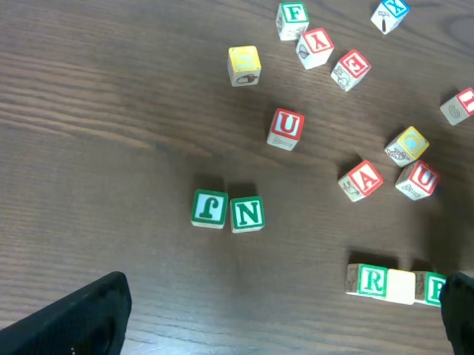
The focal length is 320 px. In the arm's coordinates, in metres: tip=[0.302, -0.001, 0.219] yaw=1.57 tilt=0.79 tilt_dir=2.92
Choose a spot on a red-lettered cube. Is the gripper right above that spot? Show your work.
Red-lettered cube: pixel (362, 180)
Spot straight below the gripper: (229, 282)
Offset right in the image ≈ 0.129 m
Offset up in the image ≈ 0.102 m
Image right, in the arm's axes = (cos(yaw), sin(yaw)) = (cos(1.57), sin(1.57)) = (0.001, 1.000)
Image up, in the arm's axes = (-sin(yaw), cos(yaw)) = (-1.000, 0.001)
Move = offset right * image right + offset up * image up = 0.129 * (0.001, 1.000) + 0.102 * (-1.000, 0.001) = (-0.102, 0.129) m
Goal = tip + move = (0.302, -0.001) + (-0.102, 0.129) = (0.200, 0.128) m
Distance to move = sqrt((-0.102)^2 + 0.129^2) = 0.164 m
Lined up (within 0.02 m)? 0.164 >= 0.02, so no
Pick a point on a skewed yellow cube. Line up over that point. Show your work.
Skewed yellow cube: pixel (244, 62)
Spot straight below the gripper: (229, 282)
Offset right in the image ≈ 0.001 m
Offset up in the image ≈ 0.223 m
Image right, in the arm's axes = (cos(yaw), sin(yaw)) = (cos(1.57), sin(1.57)) = (0.001, 1.000)
Image up, in the arm's axes = (-sin(yaw), cos(yaw)) = (-1.000, 0.001)
Move = offset right * image right + offset up * image up = 0.001 * (0.001, 1.000) + 0.223 * (-1.000, 0.001) = (-0.223, 0.001) m
Goal = tip + move = (0.302, -0.001) + (-0.223, 0.001) = (0.079, 0.000) m
Distance to move = sqrt((-0.223)^2 + 0.001^2) = 0.223 m
Lined up before the move (within 0.02 m)? 0.223 >= 0.02, so no
